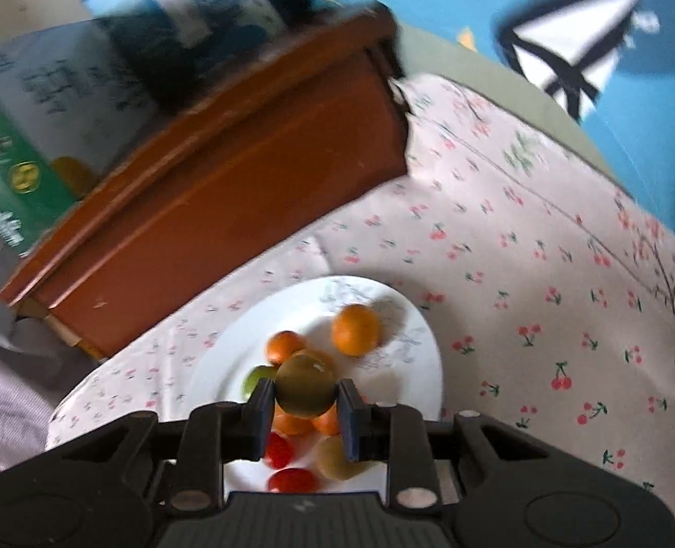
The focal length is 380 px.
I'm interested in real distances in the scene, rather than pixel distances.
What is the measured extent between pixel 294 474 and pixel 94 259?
29.2 centimetres

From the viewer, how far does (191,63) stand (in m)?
0.455

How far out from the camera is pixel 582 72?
0.392 feet

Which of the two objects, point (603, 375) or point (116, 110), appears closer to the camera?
point (603, 375)

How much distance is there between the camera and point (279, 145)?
326mm

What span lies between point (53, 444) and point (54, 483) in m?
0.472

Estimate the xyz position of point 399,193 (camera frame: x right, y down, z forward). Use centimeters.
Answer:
(5.8, -7.5, 35.1)

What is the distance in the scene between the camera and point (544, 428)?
0.561 ft

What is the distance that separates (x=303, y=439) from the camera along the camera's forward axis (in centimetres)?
22.8

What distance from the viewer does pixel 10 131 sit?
0.223 meters

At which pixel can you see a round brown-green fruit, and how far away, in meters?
(305, 385), 0.134 meters

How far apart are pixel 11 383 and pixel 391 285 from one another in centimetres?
60.7

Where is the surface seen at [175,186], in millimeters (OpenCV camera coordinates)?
(-144, -81, 319)

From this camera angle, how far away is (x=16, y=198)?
0.855 ft

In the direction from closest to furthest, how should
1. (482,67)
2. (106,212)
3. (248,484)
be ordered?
(482,67)
(248,484)
(106,212)

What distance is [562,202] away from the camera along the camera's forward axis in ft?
0.622

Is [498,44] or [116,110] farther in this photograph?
[116,110]

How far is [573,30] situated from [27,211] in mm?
422
